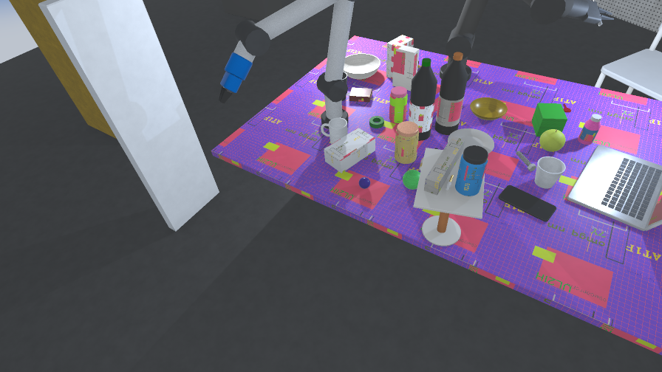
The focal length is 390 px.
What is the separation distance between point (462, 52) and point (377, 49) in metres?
0.520

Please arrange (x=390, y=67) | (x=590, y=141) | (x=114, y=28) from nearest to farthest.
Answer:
(x=590, y=141) < (x=114, y=28) < (x=390, y=67)

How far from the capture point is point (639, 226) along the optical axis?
1151 millimetres

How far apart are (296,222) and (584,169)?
139.5 cm

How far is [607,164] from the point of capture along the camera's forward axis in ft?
4.382

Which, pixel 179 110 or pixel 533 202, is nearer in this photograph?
pixel 533 202

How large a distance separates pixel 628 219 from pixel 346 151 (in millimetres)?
886

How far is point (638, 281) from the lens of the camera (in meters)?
1.044

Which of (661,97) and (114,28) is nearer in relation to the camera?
(114,28)

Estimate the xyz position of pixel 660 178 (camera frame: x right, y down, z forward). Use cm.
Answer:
(106.3, -2.5, 127.4)

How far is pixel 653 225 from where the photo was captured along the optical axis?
1121 millimetres

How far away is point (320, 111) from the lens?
170.1cm

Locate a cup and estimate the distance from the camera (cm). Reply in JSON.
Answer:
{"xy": [551, 167], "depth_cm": 130.0}

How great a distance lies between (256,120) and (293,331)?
3.117 ft

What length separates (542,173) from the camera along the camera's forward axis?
4.116 ft

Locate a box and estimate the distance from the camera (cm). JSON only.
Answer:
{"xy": [360, 94], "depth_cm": 171.6}

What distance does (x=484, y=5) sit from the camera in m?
1.543

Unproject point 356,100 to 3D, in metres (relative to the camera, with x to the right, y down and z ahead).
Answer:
(0.112, -0.374, 1.728)

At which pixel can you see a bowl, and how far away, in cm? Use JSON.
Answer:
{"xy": [360, 66], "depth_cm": 192.3}

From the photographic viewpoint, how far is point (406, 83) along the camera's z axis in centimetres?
174.4
